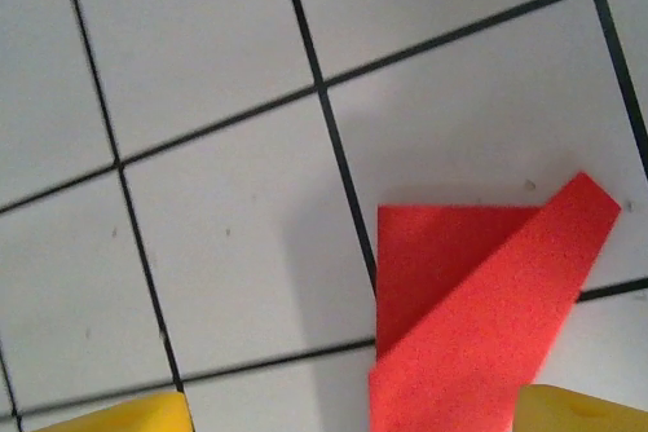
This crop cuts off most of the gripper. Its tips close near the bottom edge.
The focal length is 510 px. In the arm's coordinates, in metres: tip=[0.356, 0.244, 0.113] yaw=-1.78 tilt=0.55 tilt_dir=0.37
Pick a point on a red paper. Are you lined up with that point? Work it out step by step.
Red paper: pixel (477, 282)
Going straight down, the gripper lands at: (431, 321)
Gap right in the picture ~ 0.017 m
Gap up in the picture ~ 0.014 m
Picture right, in the arm's axes = (cos(yaw), sin(yaw)) = (cos(-1.78), sin(-1.78)) = (-0.208, -0.978)
Picture up, in the arm's axes = (-sin(yaw), cos(yaw)) = (0.978, -0.208)
Move = gap right * picture right + gap up * picture up = 0.017 * (-0.208, -0.978) + 0.014 * (0.978, -0.208) = (0.010, -0.020) m
Goal = tip + move = (0.356, 0.244) + (0.010, -0.020) = (0.366, 0.224) m
Distance to move = sqrt(0.010**2 + (-0.020)**2) = 0.022 m
Lined up (within 0.02 m)? 0.022 >= 0.02, so no
